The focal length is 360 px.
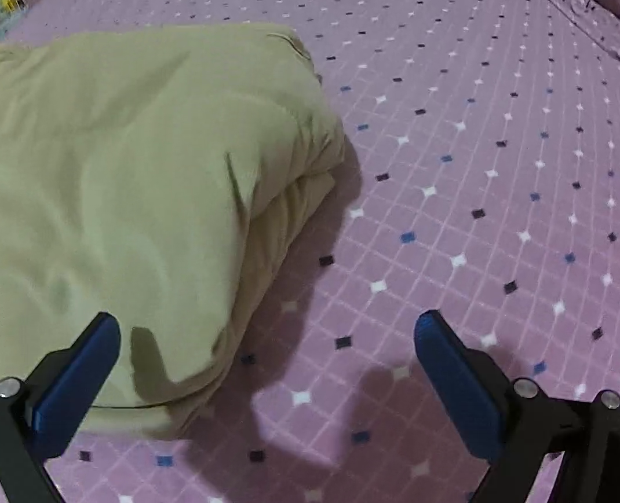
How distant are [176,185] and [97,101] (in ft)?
0.261

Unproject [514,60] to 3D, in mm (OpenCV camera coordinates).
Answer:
(222, -187, 287)

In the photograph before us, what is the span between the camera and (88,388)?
0.270ft

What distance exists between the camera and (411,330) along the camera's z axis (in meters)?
0.183

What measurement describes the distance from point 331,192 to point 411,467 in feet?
0.563

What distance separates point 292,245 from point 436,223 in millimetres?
90

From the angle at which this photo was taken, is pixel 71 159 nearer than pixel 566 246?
Yes

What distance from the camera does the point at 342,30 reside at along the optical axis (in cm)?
33.6

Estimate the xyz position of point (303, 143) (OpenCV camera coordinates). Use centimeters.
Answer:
(-0.3, -5.1, 16.4)

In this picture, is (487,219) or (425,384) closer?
(425,384)

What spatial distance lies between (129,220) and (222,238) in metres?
0.042

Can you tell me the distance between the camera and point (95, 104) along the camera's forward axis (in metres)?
0.153

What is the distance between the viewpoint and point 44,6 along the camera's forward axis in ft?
2.413

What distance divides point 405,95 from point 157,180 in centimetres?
22.2

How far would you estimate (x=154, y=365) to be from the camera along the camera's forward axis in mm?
121

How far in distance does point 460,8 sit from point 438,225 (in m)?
0.343

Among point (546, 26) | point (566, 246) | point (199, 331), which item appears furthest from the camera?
point (546, 26)

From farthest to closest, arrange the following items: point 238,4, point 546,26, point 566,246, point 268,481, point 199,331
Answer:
point 238,4 > point 546,26 > point 566,246 > point 268,481 > point 199,331

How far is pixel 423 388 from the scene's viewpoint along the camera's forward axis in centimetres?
16.7

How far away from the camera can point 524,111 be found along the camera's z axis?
25.1 cm

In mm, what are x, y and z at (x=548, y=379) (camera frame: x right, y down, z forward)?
(133, 74, 156)

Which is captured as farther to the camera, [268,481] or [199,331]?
[268,481]

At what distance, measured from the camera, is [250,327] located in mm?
192
